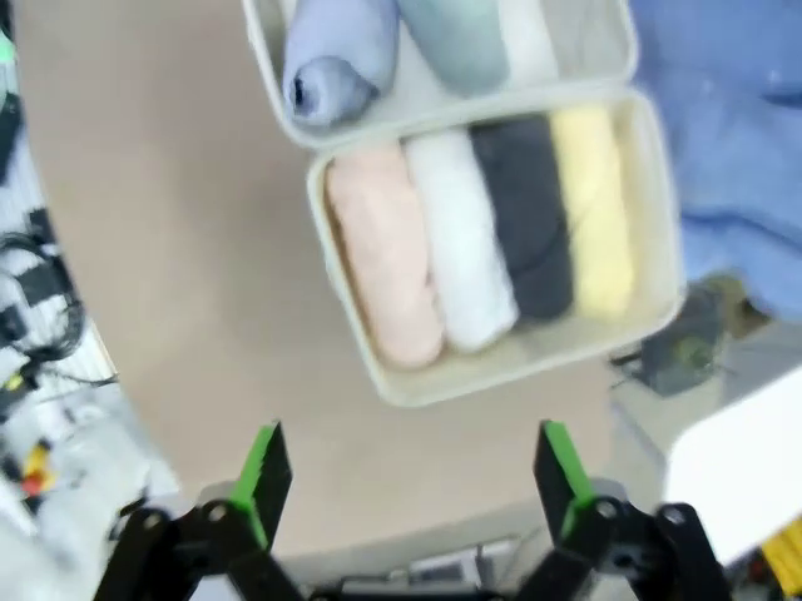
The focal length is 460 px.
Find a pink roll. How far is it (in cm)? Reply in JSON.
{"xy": [374, 199], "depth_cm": 35.4}
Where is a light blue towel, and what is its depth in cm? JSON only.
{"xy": [341, 53], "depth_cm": 26.3}
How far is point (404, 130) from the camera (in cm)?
29.9
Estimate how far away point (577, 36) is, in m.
0.351
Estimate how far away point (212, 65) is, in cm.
38.1
